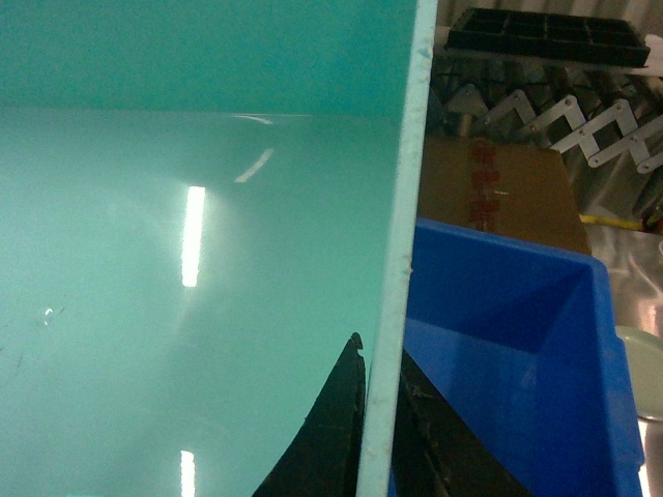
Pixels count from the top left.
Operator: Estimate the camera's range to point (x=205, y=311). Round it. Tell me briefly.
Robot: The z-distance from the camera to point (x=205, y=311) is 17 cm.
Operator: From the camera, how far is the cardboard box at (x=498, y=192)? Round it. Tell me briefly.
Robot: The depth of the cardboard box at (x=498, y=192) is 89 cm.
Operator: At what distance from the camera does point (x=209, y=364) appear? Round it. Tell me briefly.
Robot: Point (x=209, y=364) sits 16 cm from the camera.
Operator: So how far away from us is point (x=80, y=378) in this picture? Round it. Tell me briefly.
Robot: Relative to the camera, point (x=80, y=378) sits at a depth of 17 cm.
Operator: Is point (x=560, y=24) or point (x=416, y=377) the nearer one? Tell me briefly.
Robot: Looking at point (x=560, y=24) and point (x=416, y=377), what sits nearer the lens is point (x=416, y=377).
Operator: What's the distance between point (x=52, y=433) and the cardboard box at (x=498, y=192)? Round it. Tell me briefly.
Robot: Going straight from point (x=52, y=433) to the cardboard box at (x=498, y=192) covers 89 cm.
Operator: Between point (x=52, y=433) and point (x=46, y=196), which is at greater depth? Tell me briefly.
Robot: Measured from the camera, the farther of point (x=52, y=433) and point (x=46, y=196) is point (x=46, y=196).
